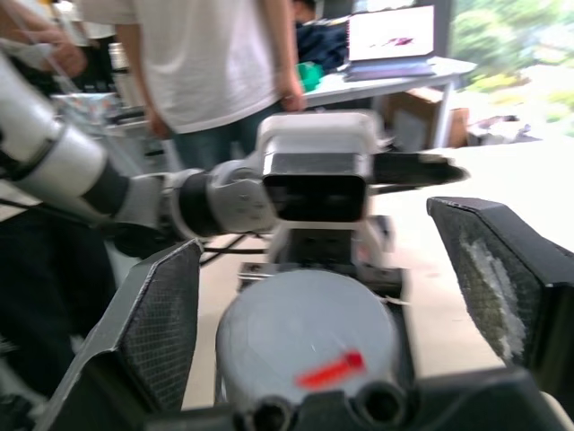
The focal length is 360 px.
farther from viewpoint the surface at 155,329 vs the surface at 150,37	The surface at 150,37.
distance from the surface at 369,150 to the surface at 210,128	85.9 centimetres.
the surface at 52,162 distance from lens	24.4 centimetres.
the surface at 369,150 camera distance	13.1 centimetres.
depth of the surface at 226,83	90.0 centimetres.
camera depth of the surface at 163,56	89.3 centimetres.
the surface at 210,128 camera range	93.5 centimetres.
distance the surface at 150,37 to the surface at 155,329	98.6 centimetres.
